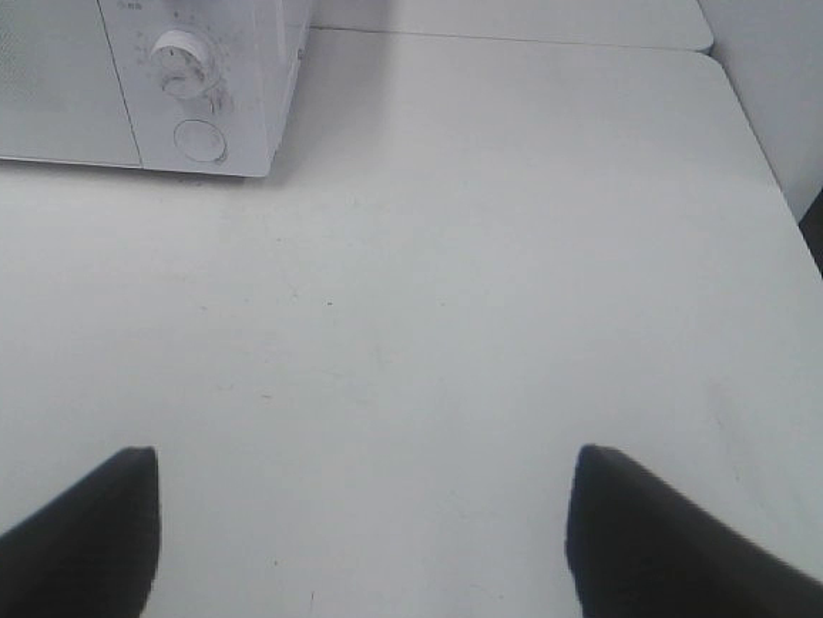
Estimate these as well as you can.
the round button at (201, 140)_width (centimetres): 3.4
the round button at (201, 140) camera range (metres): 0.497
